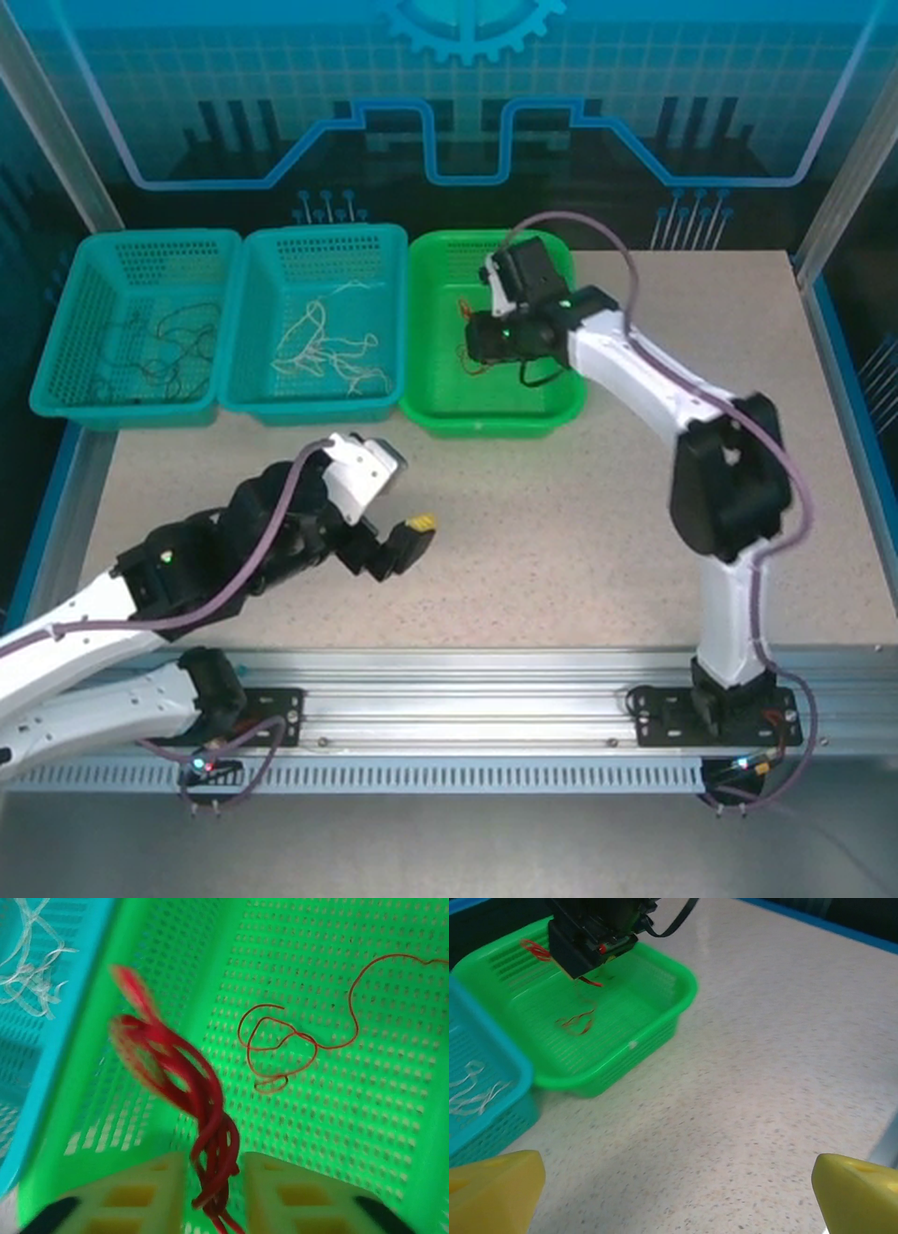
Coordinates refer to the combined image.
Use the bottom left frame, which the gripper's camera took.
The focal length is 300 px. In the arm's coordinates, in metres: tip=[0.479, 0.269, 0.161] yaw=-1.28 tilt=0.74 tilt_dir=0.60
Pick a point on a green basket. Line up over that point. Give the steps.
Green basket: at (389, 1122)
Spot straight below the gripper: (216, 1164)
Gap right in the picture ≈ 0.088 m
Gap up in the picture ≈ 0.015 m
Picture right, in the arm's axes = (cos(yaw), sin(yaw)) = (cos(-1.28), sin(-1.28)) = (0.287, -0.958)
Picture up, in the arm's axes = (-sin(yaw), cos(yaw)) = (0.958, 0.287)
Move = gap right × picture right + gap up × picture up = 0.088 × (0.287, -0.958) + 0.015 × (0.958, 0.287) = (0.040, -0.080) m
Goal = tip + move = (0.479, 0.269) + (0.040, -0.080) = (0.519, 0.189) m
Distance to move = √(0.040² + (-0.080)²) = 0.089 m
Lined up already (within 0.02 m)? 0.089 ≥ 0.02, so no
